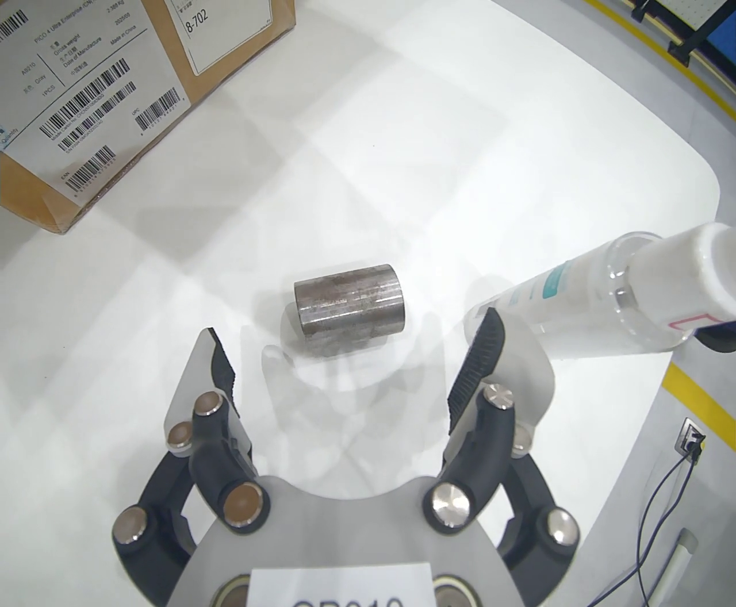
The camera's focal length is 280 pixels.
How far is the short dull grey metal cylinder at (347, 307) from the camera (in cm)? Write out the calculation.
True span ≈ 4.2 cm
Edge pixels: (299, 317), (402, 296)
Span in the image = √((402 − 299)² + (317 − 296)²) = 105 px
Distance from the camera = focal length × true span / span in the image = 280 × 4.2 / 105 = 11.2 cm
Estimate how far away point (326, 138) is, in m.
0.18
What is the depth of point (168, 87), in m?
0.16
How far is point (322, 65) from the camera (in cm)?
19.4
